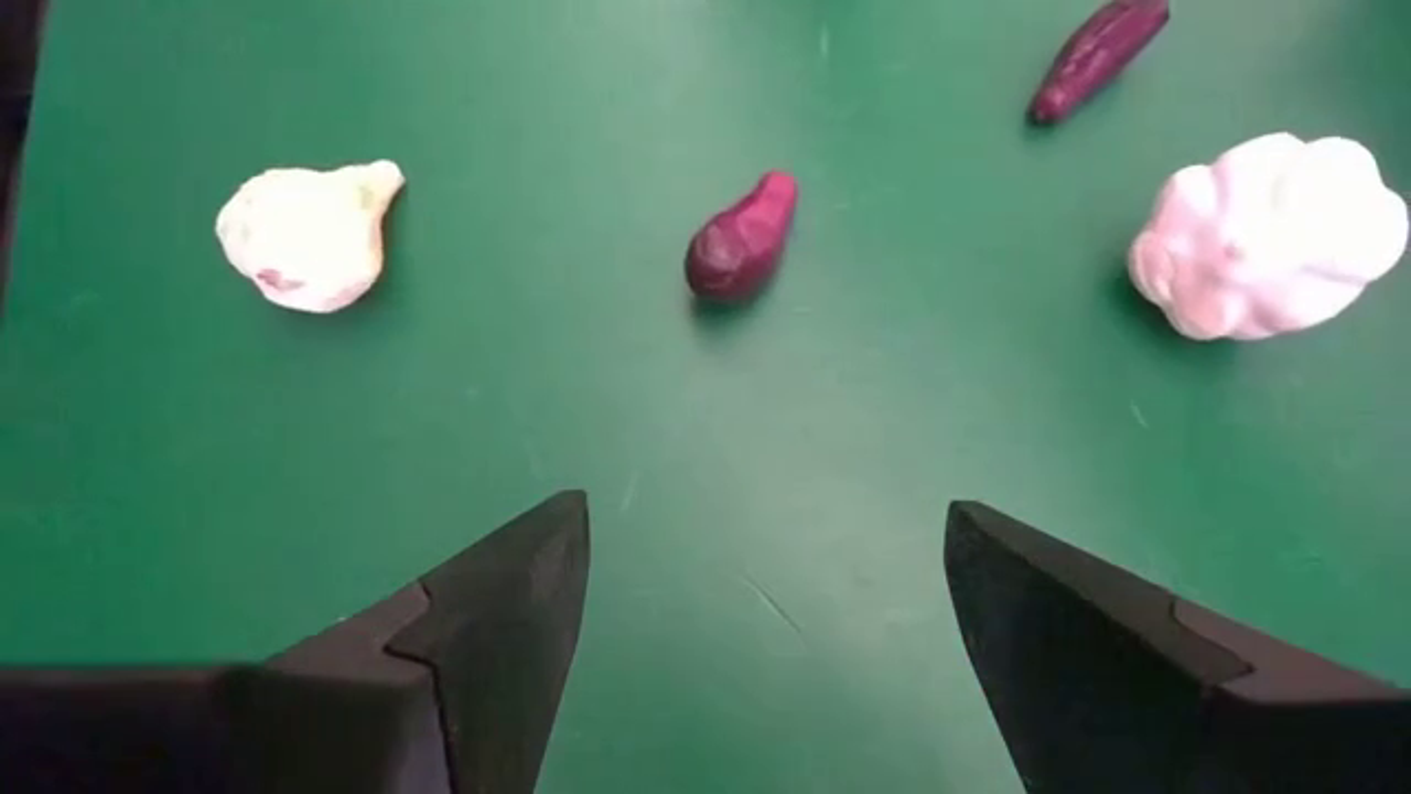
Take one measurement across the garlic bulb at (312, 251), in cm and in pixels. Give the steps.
Physical size ≈ 4.4 cm
Edges: (306, 168), (318, 313)
Apparent size = √((318 − 306)² + (313 − 168)²) = 145 px
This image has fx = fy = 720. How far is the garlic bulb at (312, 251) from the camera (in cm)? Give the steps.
Distance = focal length × physical size ÷ apparent size = 720 × 4.4 ÷ 145 = 21.8 cm
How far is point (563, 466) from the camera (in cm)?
21.9
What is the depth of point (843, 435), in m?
0.220
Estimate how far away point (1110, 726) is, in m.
0.070
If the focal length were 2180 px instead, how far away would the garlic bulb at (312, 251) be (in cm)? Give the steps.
Distance = focal length × physical size ÷ apparent size = 2180 × 4.4 ÷ 145 = 66.2 cm
